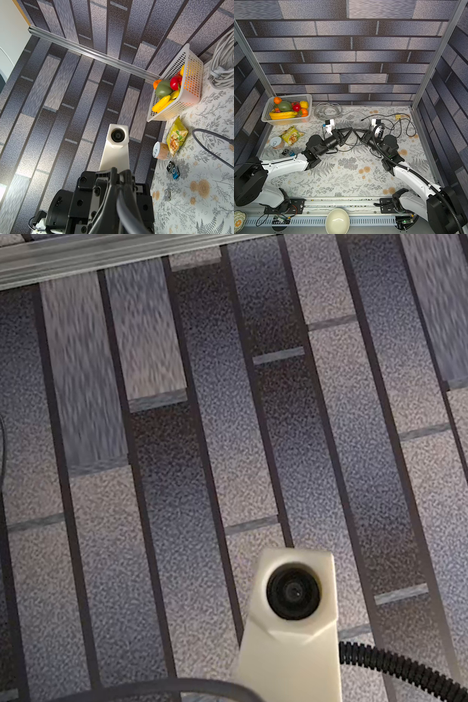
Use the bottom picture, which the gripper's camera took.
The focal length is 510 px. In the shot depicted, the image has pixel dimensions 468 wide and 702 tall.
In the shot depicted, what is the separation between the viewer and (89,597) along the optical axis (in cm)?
64.0

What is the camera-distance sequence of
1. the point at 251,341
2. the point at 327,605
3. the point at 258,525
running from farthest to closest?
the point at 251,341
the point at 258,525
the point at 327,605

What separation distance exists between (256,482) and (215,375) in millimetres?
147

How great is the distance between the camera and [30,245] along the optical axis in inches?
27.41

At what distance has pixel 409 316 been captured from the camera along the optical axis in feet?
2.302

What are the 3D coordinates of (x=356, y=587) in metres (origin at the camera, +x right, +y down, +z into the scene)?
(0.157, 0.142, 0.634)

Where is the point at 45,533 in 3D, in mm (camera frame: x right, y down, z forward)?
(-235, 78, 657)

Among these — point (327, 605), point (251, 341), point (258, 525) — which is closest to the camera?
point (327, 605)

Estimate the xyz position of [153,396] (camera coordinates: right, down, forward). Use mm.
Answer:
(-105, -90, 688)

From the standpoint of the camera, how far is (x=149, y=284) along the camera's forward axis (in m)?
0.719

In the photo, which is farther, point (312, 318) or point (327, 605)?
point (312, 318)

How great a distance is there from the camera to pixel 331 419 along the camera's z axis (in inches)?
26.58

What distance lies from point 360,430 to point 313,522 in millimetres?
132

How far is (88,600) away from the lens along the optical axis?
25.18 inches

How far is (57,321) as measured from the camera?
711 millimetres

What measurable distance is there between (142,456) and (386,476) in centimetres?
31.9

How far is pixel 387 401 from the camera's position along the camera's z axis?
0.678 metres

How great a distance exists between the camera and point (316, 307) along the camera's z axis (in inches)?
27.85

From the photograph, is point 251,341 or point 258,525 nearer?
point 258,525

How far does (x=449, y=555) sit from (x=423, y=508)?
6.3 cm

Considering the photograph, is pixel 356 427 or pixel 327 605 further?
pixel 356 427

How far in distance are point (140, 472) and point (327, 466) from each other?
0.798 ft

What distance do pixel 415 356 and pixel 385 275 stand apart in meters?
0.119
